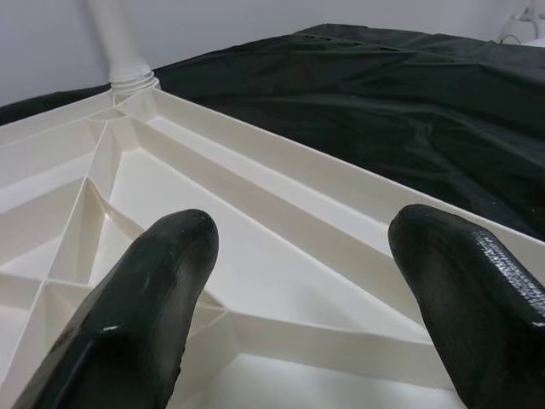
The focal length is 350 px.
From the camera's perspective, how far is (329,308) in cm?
16.7

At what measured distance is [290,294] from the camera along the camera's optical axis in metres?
0.18

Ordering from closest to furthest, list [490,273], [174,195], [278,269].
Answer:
[490,273], [278,269], [174,195]

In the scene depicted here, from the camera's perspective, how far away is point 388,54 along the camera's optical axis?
18.84 inches

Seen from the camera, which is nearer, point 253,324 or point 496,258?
point 496,258

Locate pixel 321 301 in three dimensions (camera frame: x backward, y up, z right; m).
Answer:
(-0.171, -0.049, 0.022)

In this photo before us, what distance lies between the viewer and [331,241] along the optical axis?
0.634ft

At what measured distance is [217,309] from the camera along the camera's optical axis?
5.97 inches

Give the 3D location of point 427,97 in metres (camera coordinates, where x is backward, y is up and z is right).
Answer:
(-0.358, 0.108, 0.157)

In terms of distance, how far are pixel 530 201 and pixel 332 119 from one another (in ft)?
0.58

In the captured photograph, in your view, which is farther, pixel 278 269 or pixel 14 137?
pixel 14 137

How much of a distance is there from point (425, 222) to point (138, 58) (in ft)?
1.21

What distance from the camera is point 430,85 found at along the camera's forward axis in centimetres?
37.9

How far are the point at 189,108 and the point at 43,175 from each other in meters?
0.14

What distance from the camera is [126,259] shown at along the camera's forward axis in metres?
0.07

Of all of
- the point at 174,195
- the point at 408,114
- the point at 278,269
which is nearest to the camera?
the point at 278,269

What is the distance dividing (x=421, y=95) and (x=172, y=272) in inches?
14.43

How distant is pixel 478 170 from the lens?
0.853 feet

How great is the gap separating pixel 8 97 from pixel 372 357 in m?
0.49

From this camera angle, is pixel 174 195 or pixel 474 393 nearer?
pixel 474 393

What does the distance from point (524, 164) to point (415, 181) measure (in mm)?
87

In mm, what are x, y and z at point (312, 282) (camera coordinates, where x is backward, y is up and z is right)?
(-182, -42, 19)

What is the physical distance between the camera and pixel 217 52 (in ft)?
1.79
